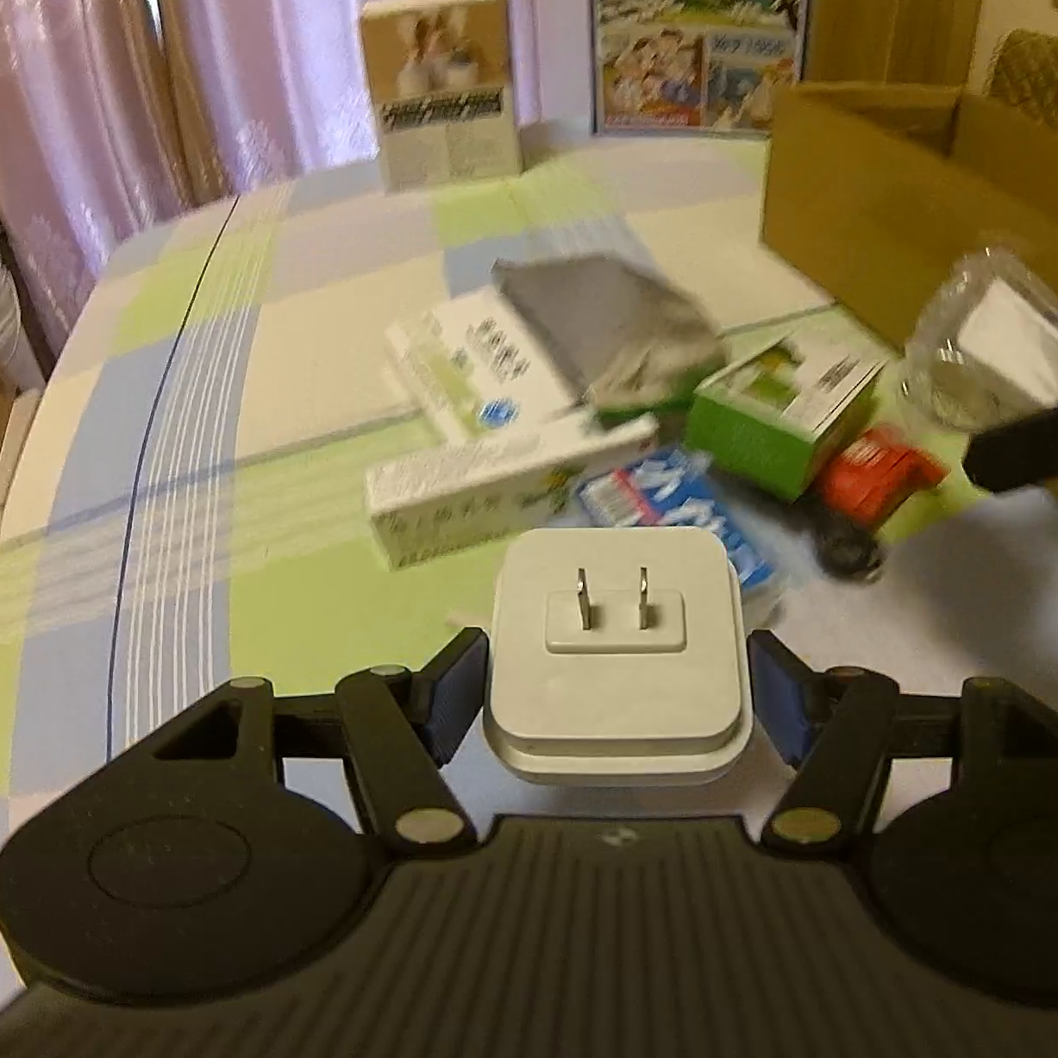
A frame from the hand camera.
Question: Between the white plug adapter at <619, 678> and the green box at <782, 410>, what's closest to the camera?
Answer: The white plug adapter.

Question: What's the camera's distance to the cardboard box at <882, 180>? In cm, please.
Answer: 31.9 cm.

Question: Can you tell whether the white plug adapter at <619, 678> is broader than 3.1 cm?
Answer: Yes.

